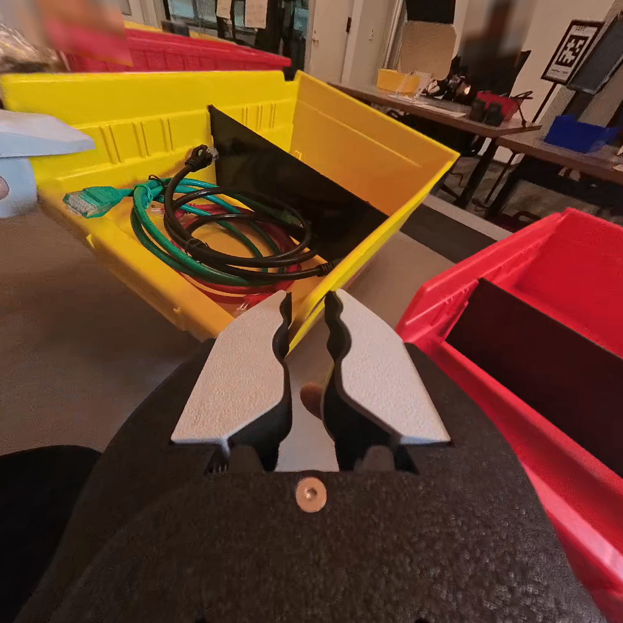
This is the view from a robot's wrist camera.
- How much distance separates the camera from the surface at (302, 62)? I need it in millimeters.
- 4830 millimeters
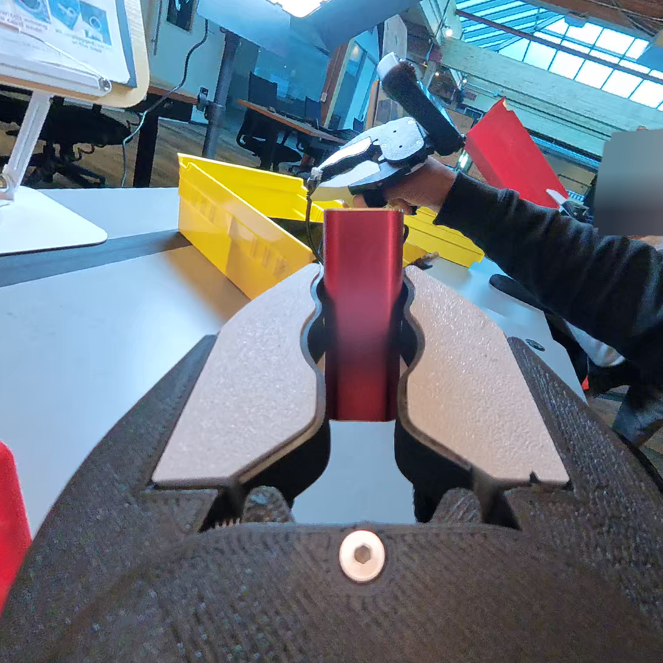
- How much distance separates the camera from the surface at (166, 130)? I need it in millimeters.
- 4737 millimeters
